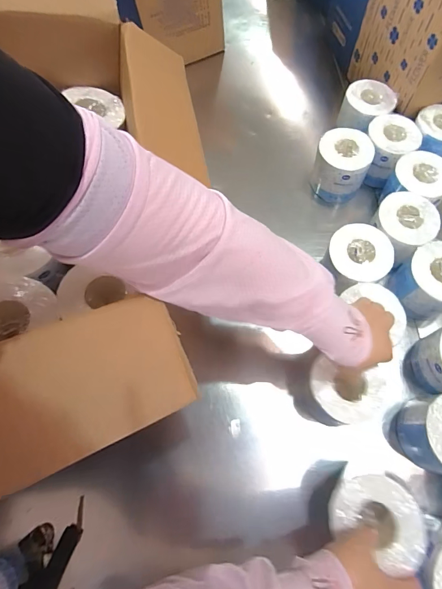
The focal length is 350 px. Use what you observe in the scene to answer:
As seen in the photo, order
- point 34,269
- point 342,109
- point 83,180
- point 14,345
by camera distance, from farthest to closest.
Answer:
point 342,109 > point 34,269 > point 14,345 > point 83,180

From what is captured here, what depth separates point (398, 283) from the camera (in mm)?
596

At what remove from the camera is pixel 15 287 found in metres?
0.40

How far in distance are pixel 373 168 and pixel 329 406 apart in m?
0.45

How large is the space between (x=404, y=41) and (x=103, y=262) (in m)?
0.69

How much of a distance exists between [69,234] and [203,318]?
44.2cm

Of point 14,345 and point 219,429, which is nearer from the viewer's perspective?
point 14,345

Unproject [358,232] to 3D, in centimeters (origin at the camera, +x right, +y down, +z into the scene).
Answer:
(22.2, -10.3, 53.4)

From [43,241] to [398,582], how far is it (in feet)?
1.54

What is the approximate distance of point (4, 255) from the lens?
41.9cm

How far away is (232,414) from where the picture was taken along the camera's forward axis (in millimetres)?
582

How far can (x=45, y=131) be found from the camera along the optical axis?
18.7 cm

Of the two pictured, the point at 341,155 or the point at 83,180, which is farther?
the point at 341,155

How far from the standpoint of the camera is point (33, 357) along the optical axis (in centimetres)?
28.0

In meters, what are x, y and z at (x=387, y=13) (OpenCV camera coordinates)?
(0.319, -0.543, 0.569)

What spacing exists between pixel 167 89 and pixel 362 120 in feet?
1.25

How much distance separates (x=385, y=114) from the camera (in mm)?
613

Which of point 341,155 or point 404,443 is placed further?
point 341,155

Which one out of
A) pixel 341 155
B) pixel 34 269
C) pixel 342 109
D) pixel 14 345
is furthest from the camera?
pixel 342 109

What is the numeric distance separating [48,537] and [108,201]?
0.54m

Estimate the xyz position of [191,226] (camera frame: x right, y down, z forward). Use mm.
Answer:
(-21, -53, 257)

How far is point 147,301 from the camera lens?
0.31 meters

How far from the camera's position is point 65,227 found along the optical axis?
213mm
